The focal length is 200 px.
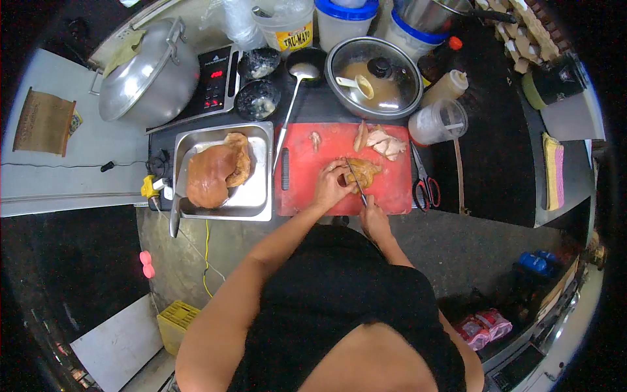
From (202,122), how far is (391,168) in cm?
58.1

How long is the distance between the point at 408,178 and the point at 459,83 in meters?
0.32

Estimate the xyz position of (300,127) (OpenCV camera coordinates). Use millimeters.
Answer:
(-18, -207, 538)

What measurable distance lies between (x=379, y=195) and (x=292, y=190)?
24.2cm

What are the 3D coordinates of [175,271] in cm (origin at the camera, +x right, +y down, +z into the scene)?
(-117.5, 62.7, 143.0)

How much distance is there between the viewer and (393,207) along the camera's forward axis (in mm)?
539

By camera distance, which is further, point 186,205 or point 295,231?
point 186,205

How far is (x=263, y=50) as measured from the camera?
499mm

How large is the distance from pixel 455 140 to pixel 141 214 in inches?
87.94

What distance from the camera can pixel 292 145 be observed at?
1.782ft

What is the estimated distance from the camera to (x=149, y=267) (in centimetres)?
142.4

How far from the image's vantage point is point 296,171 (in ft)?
1.79

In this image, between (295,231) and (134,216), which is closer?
(295,231)

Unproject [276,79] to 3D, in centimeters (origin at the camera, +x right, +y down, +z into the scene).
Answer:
(-8.7, -34.3, 48.5)

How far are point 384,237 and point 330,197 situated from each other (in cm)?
15.8

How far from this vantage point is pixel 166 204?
0.57 meters

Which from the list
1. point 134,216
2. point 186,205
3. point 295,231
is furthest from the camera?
point 134,216

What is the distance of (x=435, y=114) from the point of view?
36.8cm

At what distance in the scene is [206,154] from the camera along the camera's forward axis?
1.561ft

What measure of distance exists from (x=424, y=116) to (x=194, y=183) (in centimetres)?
62.7

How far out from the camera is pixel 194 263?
1396 mm

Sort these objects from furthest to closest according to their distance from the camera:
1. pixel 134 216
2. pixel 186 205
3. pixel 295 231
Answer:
1. pixel 134 216
2. pixel 186 205
3. pixel 295 231
